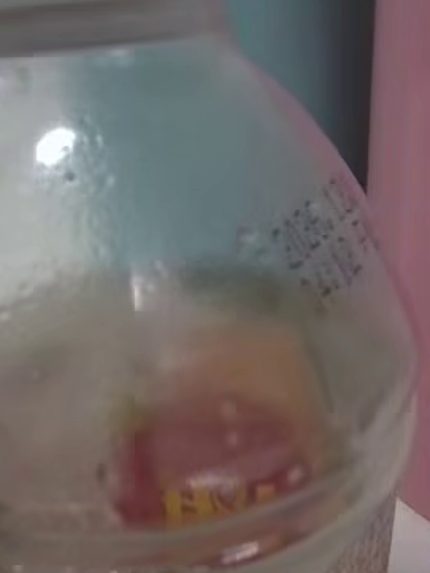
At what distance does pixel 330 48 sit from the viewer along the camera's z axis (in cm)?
23.9

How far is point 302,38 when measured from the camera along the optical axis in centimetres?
23.4

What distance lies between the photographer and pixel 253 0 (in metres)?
0.225

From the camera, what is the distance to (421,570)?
206mm

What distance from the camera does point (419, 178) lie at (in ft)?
0.623

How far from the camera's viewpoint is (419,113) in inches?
7.24

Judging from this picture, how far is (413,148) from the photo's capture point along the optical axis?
18.9 centimetres

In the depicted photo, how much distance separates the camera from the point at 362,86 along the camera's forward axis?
0.247 metres

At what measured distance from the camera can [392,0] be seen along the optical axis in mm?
186
